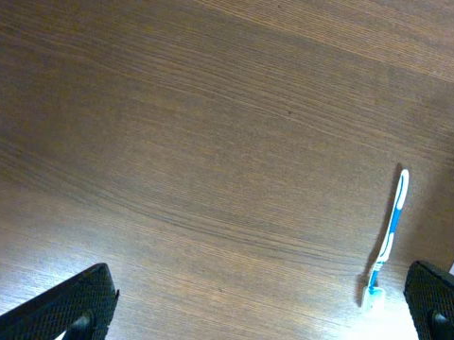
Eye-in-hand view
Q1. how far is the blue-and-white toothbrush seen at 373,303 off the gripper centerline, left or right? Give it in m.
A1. Right by 0.140m

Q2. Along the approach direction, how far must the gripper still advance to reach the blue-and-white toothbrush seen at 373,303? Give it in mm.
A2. Roughly 205mm

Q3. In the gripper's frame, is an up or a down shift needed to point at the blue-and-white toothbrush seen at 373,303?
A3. Down

